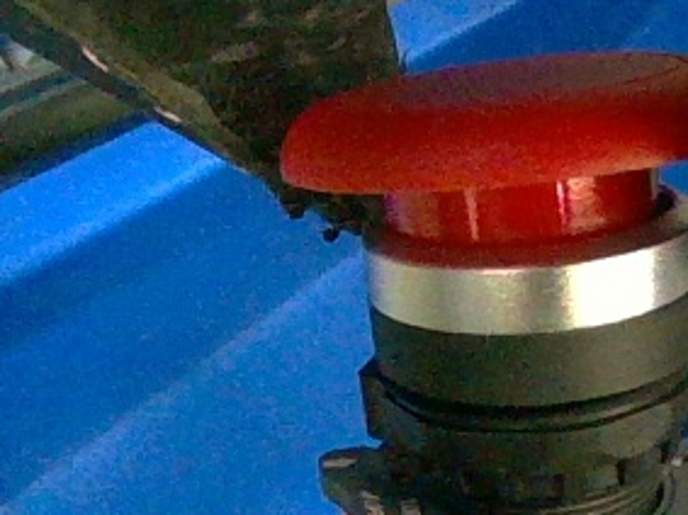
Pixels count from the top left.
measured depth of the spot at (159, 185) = 22.0 cm.
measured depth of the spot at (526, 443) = 7.4 cm.
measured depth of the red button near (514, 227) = 7.3 cm.
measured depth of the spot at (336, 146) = 7.5 cm.
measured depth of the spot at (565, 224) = 7.3 cm.
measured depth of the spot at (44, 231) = 20.4 cm.
